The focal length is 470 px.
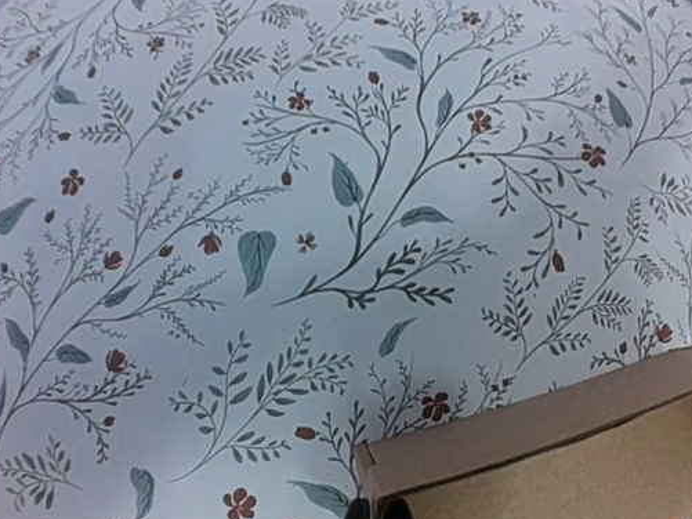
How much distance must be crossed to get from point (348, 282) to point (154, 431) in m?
0.122

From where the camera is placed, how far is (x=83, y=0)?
293 millimetres

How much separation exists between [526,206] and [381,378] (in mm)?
123

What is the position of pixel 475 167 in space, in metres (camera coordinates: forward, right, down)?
(0.252, 0.072, -0.052)

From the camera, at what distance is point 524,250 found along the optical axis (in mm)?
238

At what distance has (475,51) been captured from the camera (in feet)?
0.917

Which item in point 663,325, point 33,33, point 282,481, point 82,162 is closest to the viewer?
point 282,481

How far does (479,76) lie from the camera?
0.273 m

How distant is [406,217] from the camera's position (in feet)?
0.793

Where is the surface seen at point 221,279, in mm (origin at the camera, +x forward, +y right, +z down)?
(230, -62, 10)

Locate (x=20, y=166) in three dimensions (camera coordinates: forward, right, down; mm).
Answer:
(248, -208, -60)

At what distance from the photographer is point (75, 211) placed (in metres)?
0.239

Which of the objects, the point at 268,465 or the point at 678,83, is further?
the point at 678,83

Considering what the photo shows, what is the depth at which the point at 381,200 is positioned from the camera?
0.802 ft

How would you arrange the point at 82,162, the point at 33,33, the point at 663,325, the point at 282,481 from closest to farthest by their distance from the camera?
the point at 282,481 < the point at 663,325 < the point at 82,162 < the point at 33,33

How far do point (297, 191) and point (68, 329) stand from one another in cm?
14.4

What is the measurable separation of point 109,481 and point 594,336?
262mm

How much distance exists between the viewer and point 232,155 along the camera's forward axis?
9.87 inches

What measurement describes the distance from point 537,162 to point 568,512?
200 mm

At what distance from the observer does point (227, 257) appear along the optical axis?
0.764ft

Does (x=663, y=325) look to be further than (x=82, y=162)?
No

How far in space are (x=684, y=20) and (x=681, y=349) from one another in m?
0.312

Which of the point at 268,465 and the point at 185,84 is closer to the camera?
the point at 268,465
